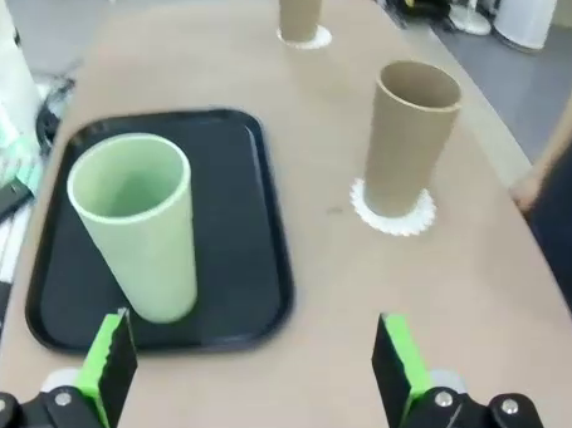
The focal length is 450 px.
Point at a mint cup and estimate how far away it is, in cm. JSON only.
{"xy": [130, 191], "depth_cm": 36.4}
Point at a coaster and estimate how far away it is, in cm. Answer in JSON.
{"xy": [411, 224], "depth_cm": 47.5}
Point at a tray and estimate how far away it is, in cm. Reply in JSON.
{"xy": [244, 304], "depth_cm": 41.3}
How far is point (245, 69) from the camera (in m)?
0.700
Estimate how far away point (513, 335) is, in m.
0.369
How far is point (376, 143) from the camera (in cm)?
42.5
